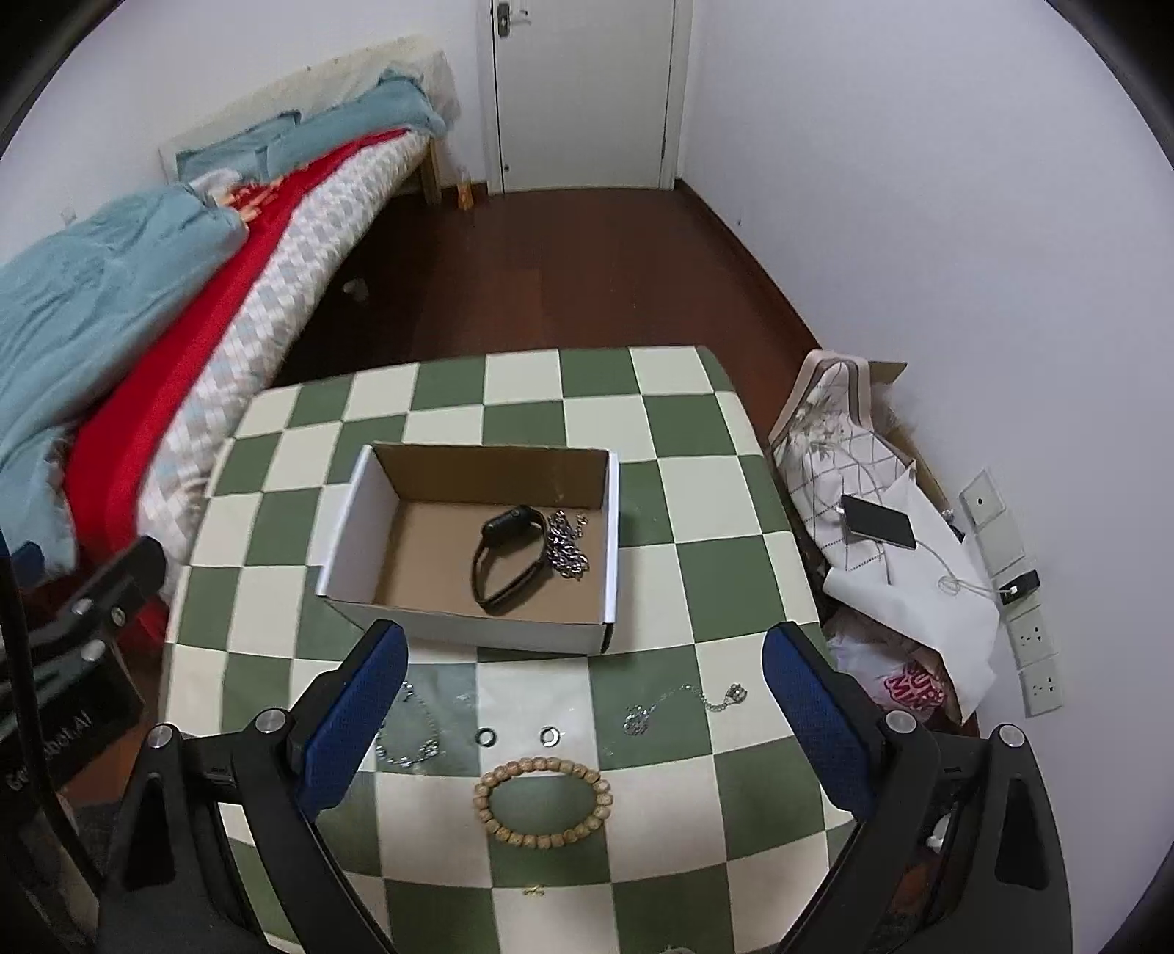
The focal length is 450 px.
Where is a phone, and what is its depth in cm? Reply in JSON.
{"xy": [874, 521], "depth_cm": 63.6}
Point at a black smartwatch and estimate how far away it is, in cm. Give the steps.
Pixel: (515, 525)
Opposite edges: (509, 511), (509, 607)
Span in the image = 607 − 511 = 96 px
Physical span ≈ 7.0 cm
Distance = focal length × physical span ÷ span in the image = 450 × 7.0 ÷ 96 = 32.8 cm
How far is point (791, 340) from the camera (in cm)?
123.0
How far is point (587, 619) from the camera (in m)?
0.313
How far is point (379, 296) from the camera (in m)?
1.339
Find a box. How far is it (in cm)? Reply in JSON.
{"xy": [417, 505], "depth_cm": 35.9}
